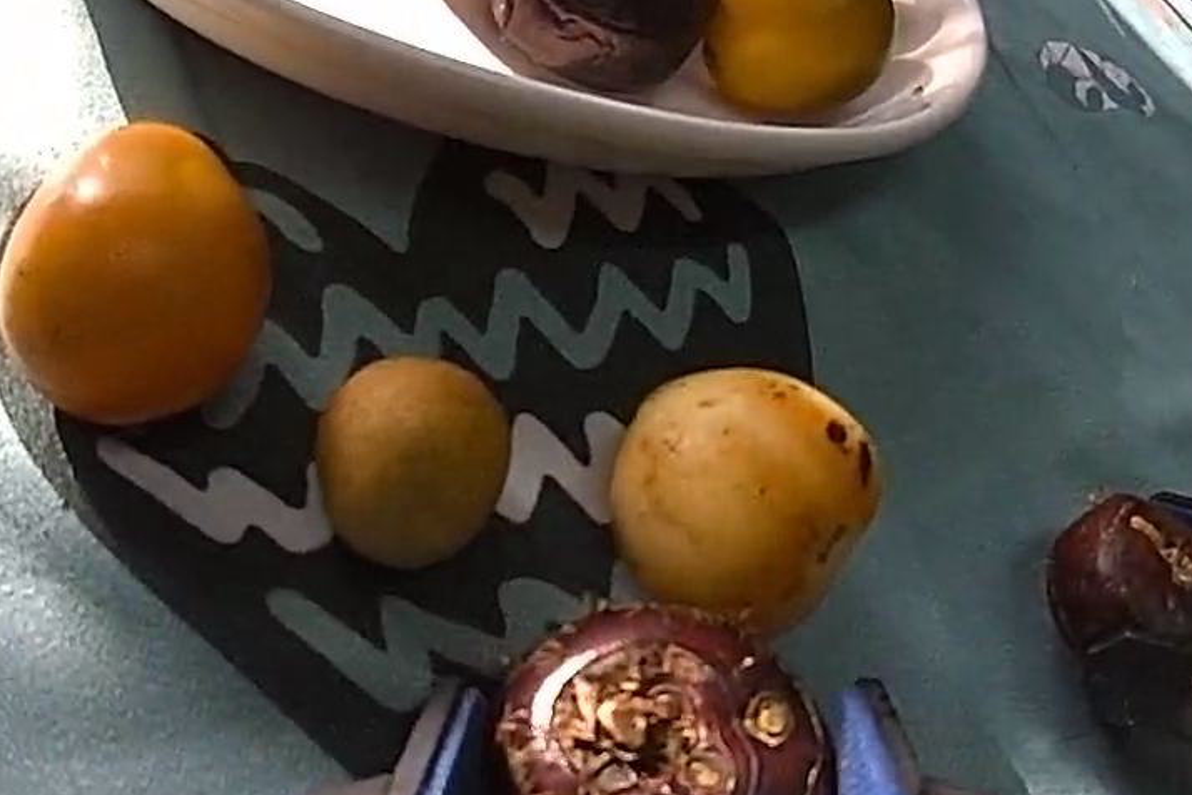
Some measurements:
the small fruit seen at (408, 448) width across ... 25 millimetres
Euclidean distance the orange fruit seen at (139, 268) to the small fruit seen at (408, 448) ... 41 millimetres
